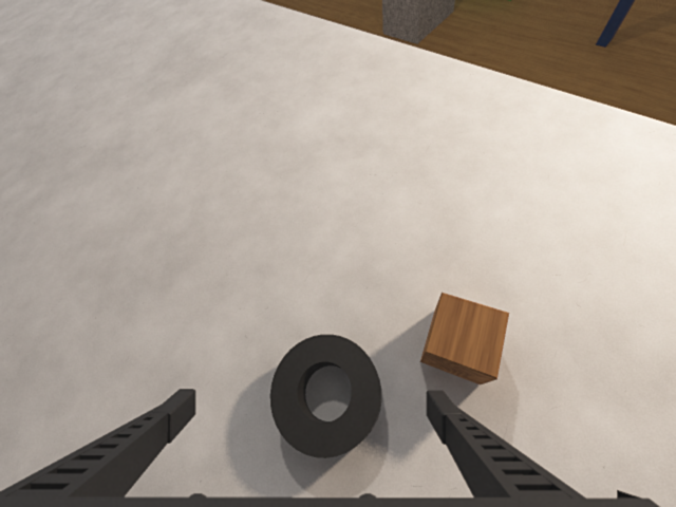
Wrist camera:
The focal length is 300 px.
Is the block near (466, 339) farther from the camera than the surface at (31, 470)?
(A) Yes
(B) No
(B) No
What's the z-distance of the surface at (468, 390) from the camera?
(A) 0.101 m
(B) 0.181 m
(B) 0.181 m
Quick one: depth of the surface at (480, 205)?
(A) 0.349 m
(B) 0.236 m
(B) 0.236 m
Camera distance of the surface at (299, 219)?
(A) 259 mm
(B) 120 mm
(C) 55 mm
(A) 259 mm
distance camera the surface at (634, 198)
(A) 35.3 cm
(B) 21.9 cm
(B) 21.9 cm
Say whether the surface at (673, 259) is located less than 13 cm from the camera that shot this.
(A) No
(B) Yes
(A) No
